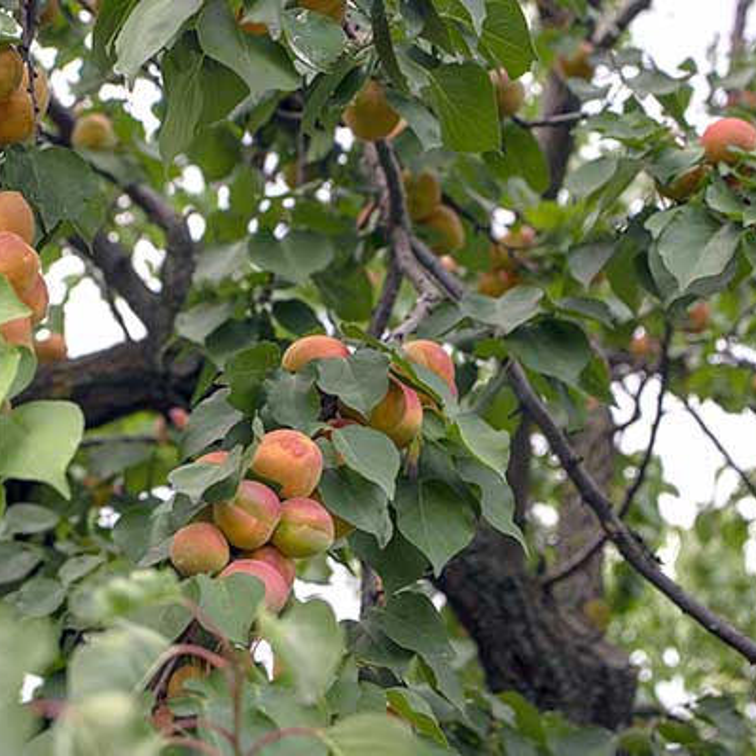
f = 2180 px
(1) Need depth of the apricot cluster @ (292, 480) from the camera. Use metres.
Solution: Roughly 1.398 m from the viewpoint.
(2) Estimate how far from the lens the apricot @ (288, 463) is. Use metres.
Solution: The camera is 1.399 m from the apricot @ (288, 463).
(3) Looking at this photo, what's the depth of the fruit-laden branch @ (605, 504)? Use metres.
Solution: Its depth is about 1.881 m.
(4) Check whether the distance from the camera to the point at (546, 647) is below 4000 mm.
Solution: Yes.
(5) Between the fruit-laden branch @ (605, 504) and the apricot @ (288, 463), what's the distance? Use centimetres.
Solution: Roughly 56.1 cm.
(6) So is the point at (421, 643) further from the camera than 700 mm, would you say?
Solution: Yes.
